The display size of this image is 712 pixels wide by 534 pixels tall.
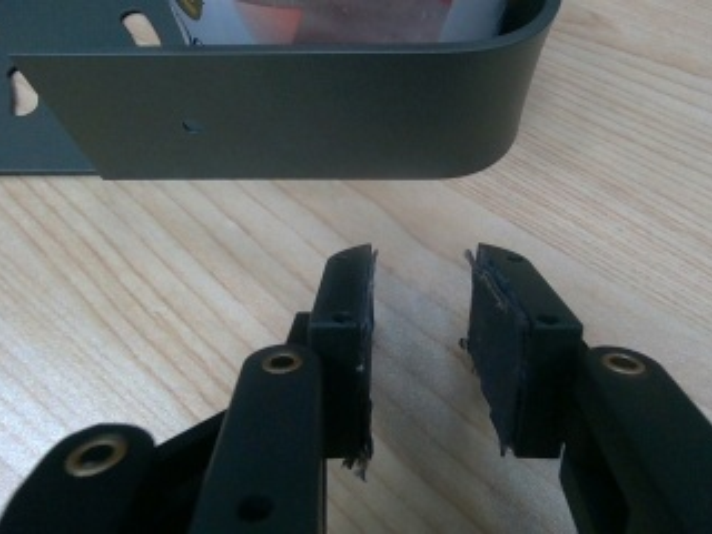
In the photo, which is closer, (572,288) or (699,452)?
(699,452)

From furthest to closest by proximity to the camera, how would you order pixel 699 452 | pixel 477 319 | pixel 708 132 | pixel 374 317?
pixel 708 132
pixel 374 317
pixel 477 319
pixel 699 452

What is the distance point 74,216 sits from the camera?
132 mm

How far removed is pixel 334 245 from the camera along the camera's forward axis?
0.124m

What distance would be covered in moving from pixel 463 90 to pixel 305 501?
90 millimetres

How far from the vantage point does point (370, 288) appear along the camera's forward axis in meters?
0.087

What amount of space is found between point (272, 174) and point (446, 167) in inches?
1.85

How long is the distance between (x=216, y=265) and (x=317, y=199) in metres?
0.032

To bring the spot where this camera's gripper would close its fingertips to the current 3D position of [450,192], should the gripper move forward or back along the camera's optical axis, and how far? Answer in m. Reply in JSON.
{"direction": "forward", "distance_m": 0.019}

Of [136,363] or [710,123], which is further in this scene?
[710,123]

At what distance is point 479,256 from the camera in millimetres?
92

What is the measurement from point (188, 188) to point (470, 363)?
88 mm

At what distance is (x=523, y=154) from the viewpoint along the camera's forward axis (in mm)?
136

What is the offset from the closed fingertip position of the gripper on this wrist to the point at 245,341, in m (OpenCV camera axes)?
(-0.039, 0.009, 0.001)

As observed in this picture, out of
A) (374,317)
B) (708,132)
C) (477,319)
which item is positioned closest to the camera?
(477,319)

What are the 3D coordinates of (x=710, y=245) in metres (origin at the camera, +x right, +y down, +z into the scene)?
(0.091, -0.005, 0.120)

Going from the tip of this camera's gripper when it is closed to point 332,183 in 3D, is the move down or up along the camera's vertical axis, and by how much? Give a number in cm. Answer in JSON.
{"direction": "up", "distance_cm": 3.1}

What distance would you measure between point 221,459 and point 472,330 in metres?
0.067

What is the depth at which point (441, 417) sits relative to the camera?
0.336 feet

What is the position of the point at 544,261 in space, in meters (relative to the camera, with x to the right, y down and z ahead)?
(0.047, -0.001, 0.120)

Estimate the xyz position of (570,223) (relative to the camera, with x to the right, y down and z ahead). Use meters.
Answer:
(0.056, -0.011, 0.124)

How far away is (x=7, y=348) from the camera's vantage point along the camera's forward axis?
0.376 feet

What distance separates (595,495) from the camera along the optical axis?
0.208 ft

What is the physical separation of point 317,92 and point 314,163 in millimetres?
24

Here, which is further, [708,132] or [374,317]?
[708,132]

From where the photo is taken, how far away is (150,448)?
5.9 cm

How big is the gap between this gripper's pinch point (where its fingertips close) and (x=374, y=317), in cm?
1.0
